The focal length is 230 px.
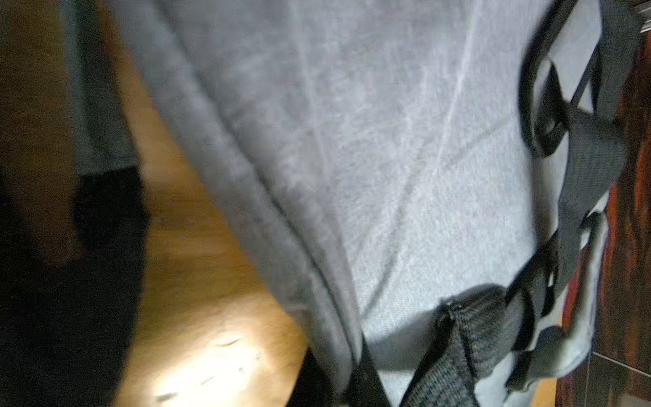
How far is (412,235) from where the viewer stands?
11.1 cm

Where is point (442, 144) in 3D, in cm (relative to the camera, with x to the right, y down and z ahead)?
(5.7, -2.6, 11.1)

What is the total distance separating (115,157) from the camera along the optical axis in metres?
0.074

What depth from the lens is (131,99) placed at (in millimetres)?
76

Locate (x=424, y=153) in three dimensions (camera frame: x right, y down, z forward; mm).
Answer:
(45, -21, 105)

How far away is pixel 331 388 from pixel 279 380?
74 millimetres

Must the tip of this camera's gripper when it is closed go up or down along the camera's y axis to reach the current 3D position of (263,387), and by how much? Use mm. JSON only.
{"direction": "down", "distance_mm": 40}

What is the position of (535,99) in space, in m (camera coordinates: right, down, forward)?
(0.129, -0.060, 0.140)

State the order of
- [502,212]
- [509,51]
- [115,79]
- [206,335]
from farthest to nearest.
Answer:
[502,212] > [509,51] > [206,335] > [115,79]

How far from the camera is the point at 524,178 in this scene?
0.159 meters

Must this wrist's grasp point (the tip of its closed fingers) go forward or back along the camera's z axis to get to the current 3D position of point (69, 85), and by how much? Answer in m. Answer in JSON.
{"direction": "back", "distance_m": 0.029}

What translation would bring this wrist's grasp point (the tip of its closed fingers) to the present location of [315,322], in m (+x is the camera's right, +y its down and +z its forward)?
(-0.005, -0.006, -0.006)

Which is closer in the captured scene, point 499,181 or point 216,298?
point 216,298

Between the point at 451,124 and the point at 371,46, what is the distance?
0.183 ft

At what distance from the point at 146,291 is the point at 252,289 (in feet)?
0.135

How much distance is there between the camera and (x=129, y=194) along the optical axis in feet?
0.253

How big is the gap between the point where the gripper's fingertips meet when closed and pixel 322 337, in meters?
0.013

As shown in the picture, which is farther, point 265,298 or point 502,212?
point 502,212

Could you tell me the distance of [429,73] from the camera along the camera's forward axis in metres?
0.097

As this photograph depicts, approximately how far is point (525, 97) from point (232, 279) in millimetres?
194

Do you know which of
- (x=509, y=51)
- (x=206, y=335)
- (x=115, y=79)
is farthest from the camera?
(x=509, y=51)

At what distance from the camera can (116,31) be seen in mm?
71

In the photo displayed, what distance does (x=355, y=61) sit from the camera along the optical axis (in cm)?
8.2

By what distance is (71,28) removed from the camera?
6.5 centimetres

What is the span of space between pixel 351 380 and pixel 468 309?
9.9 cm

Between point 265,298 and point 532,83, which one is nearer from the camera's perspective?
point 265,298
